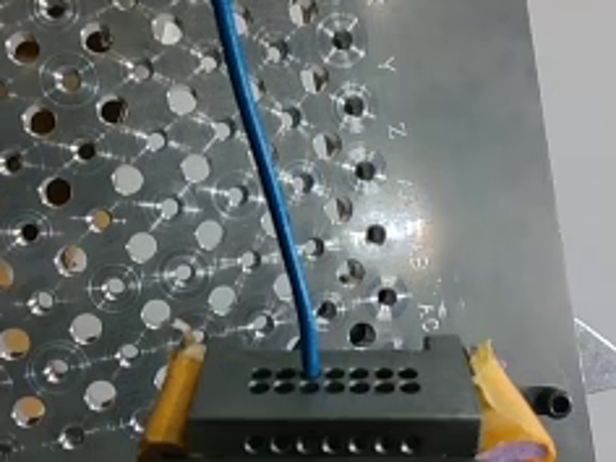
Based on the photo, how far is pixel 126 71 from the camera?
0.749ft

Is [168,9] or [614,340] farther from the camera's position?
[614,340]

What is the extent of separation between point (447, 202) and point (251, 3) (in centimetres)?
8.5

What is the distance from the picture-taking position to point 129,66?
228 mm

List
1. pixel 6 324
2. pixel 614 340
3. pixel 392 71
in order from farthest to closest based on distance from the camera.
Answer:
pixel 614 340, pixel 392 71, pixel 6 324

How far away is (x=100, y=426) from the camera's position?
0.23m

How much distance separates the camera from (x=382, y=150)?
0.801ft

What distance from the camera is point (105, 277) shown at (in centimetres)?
22.8

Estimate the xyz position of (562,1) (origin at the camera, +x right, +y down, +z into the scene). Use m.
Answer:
(0.090, -0.081, 0.281)

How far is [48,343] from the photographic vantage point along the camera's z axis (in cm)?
22.6

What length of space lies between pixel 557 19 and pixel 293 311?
0.465ft

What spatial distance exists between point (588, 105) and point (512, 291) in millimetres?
80

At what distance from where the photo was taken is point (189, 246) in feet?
0.76

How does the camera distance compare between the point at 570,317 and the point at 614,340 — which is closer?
the point at 570,317

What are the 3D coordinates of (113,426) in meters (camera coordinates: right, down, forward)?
(-0.057, 0.058, 0.230)

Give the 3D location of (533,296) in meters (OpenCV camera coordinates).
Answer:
(0.074, 0.021, 0.256)

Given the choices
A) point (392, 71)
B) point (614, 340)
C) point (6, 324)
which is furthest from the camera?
point (614, 340)

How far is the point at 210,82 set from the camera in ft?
0.76

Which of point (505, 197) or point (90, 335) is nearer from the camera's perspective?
point (90, 335)

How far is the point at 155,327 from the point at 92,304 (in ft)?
0.06

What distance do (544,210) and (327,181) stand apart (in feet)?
0.24

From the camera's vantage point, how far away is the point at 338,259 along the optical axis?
242 mm

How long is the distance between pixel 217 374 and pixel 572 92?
0.21 m
